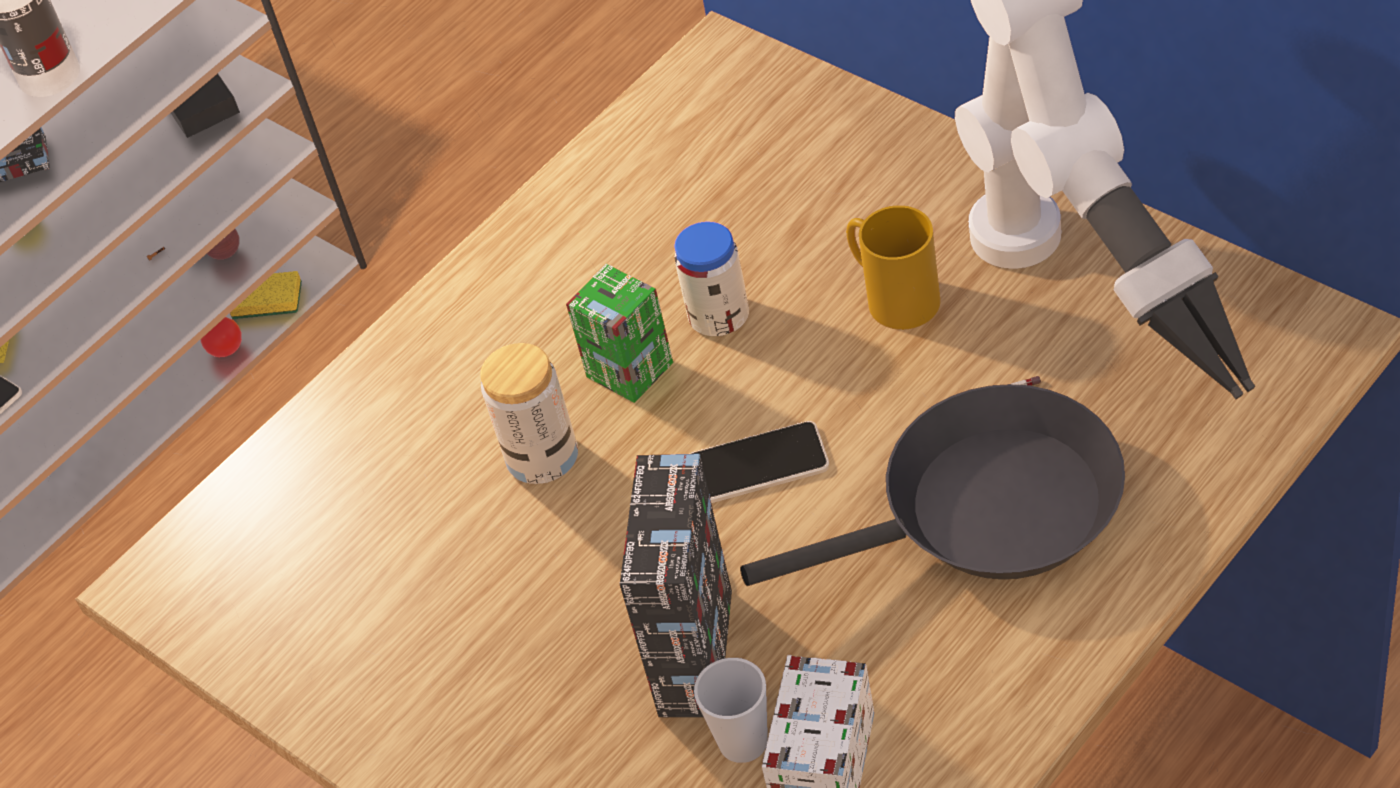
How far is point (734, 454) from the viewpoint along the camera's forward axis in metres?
2.621

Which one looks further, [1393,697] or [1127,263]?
[1393,697]

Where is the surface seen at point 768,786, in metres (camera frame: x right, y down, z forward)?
(0.063, 0.363, 2.303)

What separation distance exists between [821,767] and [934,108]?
37.42 inches

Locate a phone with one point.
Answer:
[763, 460]

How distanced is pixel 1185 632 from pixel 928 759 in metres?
1.086

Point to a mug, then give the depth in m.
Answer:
[897, 265], 2.630 m

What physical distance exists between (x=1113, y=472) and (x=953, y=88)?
1.888 feet

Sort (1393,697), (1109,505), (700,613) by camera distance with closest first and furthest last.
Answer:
(700,613) < (1109,505) < (1393,697)

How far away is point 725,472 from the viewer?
8.554 ft

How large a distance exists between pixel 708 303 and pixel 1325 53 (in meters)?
0.699

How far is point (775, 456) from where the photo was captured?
2.611 meters

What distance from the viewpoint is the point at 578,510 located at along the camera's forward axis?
2.614m

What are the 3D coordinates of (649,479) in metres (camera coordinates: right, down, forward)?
(-0.047, 0.080, 2.335)

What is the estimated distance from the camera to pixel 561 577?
2561mm

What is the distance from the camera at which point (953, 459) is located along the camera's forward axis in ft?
8.463

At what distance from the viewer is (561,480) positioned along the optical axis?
2.643 m

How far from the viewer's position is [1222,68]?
2536 mm

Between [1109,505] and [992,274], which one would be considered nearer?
[1109,505]
